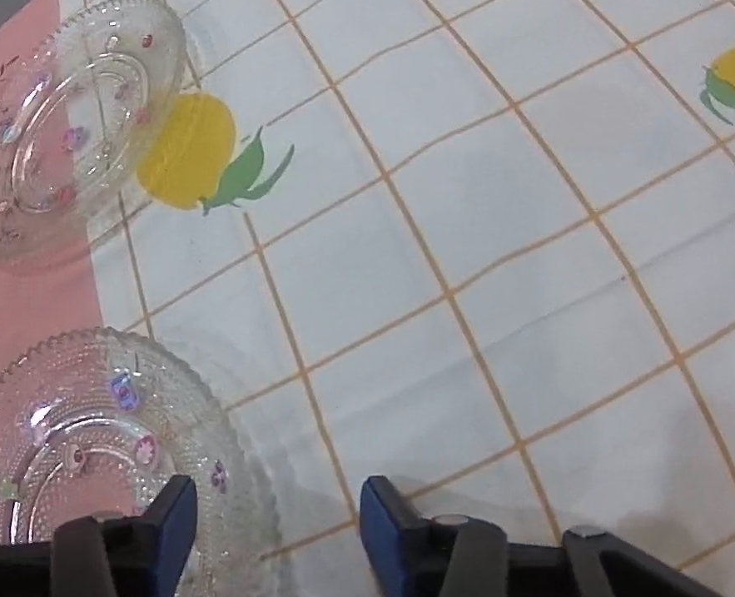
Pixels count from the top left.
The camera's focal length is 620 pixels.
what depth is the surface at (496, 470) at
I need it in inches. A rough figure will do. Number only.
6
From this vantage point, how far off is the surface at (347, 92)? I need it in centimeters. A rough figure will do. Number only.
21
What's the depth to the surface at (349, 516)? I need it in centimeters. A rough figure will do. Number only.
16
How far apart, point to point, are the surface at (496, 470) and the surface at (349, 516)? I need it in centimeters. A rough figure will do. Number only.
4
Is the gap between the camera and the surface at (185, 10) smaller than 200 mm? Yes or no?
no
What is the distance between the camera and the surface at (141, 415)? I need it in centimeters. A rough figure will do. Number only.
19
